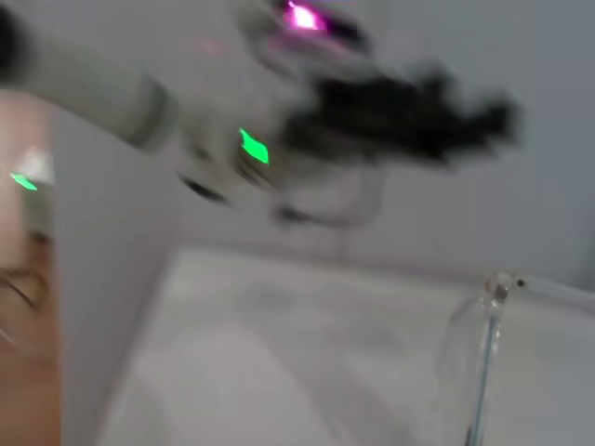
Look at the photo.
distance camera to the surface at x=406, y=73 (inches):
26.9
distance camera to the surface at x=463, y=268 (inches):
31.3
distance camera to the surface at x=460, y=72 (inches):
27.3
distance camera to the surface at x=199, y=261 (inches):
27.2
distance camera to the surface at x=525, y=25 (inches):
26.4
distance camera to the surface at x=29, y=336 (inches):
63.2
